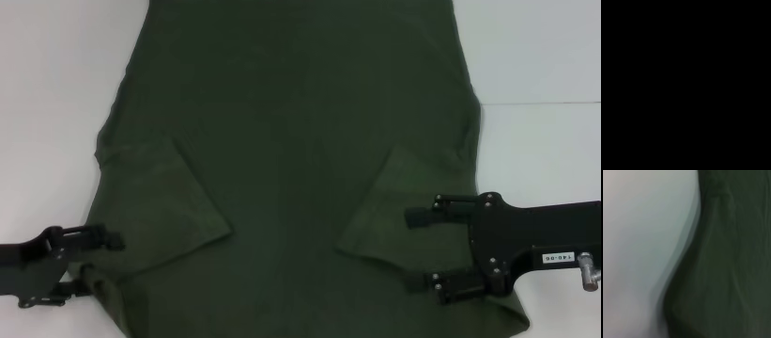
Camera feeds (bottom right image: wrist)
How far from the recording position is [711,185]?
0.269m

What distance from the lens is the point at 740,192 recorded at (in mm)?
355

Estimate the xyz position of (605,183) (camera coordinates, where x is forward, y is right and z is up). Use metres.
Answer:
(0.162, -0.061, 0.052)

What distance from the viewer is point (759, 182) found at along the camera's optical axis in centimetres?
43.7

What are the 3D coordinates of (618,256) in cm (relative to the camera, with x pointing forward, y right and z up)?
(16.2, -5.1, -0.2)

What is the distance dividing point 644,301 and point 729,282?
0.140 metres

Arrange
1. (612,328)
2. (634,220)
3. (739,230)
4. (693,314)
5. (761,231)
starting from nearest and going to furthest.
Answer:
(612,328) < (634,220) < (693,314) < (739,230) < (761,231)

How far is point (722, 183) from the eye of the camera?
0.276m

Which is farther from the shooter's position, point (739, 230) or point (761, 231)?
point (761, 231)

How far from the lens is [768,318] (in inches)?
14.86

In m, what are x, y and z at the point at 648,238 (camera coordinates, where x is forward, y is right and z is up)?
(0.189, -0.033, 0.014)

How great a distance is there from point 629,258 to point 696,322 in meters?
0.096

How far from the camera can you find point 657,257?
194 mm

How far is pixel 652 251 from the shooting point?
19.0 centimetres

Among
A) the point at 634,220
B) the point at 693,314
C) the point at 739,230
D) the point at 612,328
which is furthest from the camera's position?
the point at 739,230

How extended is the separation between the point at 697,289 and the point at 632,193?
11.1 cm

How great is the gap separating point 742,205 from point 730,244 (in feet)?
0.303

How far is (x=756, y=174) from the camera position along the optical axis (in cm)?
43.1

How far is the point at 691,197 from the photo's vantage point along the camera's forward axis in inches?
9.81

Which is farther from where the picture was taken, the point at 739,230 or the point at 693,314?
the point at 739,230

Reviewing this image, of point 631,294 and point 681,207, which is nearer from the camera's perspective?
point 631,294

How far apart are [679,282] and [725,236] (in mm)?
110

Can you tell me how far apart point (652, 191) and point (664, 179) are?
2.4 cm
